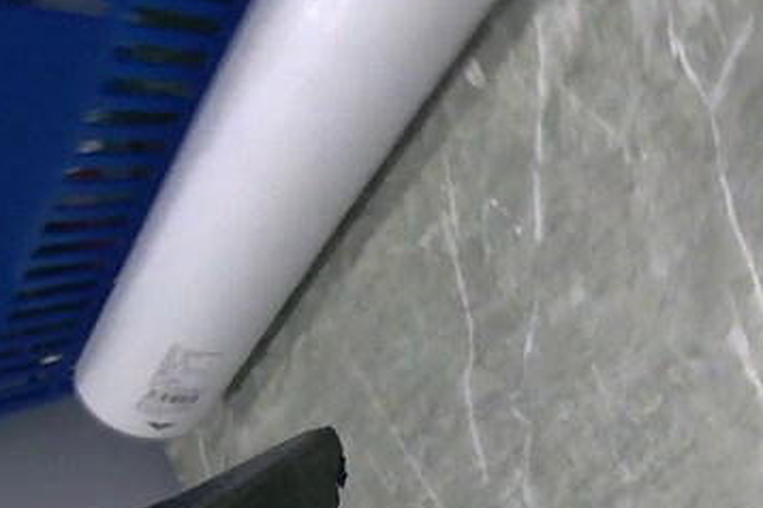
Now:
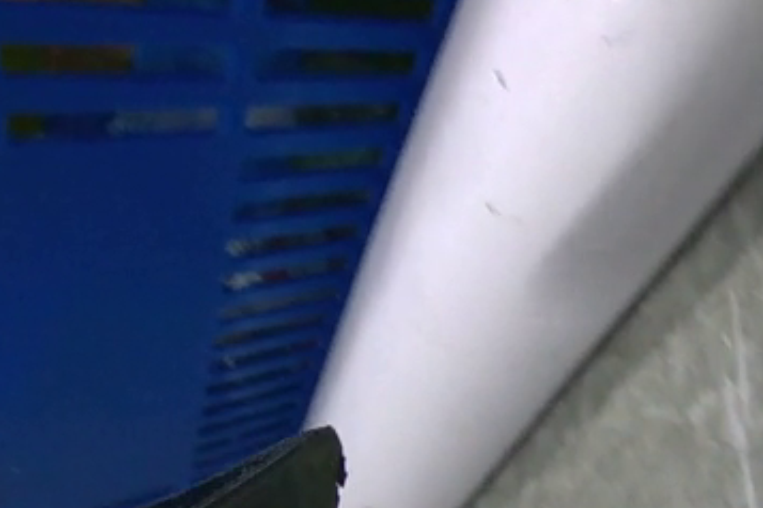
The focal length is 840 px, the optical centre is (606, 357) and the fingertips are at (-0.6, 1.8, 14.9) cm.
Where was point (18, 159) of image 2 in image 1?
out of view
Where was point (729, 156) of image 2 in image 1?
[435, 68]
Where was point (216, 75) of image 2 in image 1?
out of view
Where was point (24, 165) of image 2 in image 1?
out of view
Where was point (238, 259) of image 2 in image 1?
[92, 125]
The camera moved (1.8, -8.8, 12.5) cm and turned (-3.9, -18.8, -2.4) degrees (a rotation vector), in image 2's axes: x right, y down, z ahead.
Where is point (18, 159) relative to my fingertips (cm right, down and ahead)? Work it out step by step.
In image 1: out of view, so can't triangulate
Depth by eye ≈ 16.0 cm
Right of the camera ≈ -11.4 cm
Down from the camera ≈ -3.8 cm
Offset = (right, down, depth) - fingertips = (-11.4, -3.8, 16.0) - (-0.6, 1.8, 14.9) = (-10.8, -5.6, 1.1) cm
Is that point where the fingertips would close? no
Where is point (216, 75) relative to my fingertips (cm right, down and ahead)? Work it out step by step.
In image 1: out of view, so can't triangulate
Depth by eye ≈ 16.6 cm
Right of the camera = (x - centre x) × depth / focal length = (216 - 606) × 16.6 / 840 = -7.7 cm
Down from the camera = (y - centre y) × depth / focal length = (75 - 357) × 16.6 / 840 = -5.6 cm
Offset = (right, down, depth) - fingertips = (-7.7, -5.6, 16.6) - (-0.6, 1.8, 14.9) = (-7.1, -7.4, 1.7) cm
Is that point where the fingertips would close? no
